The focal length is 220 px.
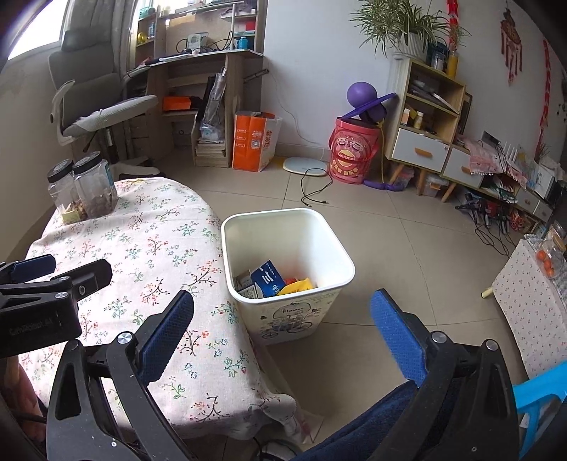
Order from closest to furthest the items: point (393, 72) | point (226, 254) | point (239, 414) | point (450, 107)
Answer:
point (239, 414), point (226, 254), point (450, 107), point (393, 72)

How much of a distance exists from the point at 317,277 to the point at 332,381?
27.0 cm

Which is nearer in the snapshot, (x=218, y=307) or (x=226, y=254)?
(x=218, y=307)

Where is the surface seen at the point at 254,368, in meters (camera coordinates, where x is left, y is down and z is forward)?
(0.039, 0.186, 0.254)

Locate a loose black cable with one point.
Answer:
(317,201)

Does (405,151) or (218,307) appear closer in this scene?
(218,307)

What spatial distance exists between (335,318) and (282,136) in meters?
1.185

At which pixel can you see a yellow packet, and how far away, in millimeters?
[296,285], 483 millimeters

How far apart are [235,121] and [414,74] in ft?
3.605

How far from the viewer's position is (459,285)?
2.202 ft

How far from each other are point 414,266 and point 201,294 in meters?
0.779

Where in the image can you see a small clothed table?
(524, 304)

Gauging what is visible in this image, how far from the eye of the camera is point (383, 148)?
3.686 feet

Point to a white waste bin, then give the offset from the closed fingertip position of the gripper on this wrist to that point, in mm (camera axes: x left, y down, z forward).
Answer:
(283, 232), offset (0, -34, 380)

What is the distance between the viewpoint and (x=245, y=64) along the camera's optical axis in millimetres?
1067

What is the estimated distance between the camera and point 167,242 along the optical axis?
0.388 meters

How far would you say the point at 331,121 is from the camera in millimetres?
1250

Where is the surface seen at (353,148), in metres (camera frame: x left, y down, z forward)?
(-0.379, -0.449, 1.077)

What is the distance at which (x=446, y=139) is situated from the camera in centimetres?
94.1

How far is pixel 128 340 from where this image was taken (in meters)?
0.061

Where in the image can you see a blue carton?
(268, 278)

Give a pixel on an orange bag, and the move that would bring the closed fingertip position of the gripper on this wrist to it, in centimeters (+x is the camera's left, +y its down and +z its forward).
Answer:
[253, 141], offset (16.2, -53.1, 99.3)

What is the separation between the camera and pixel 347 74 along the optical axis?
1.037 metres
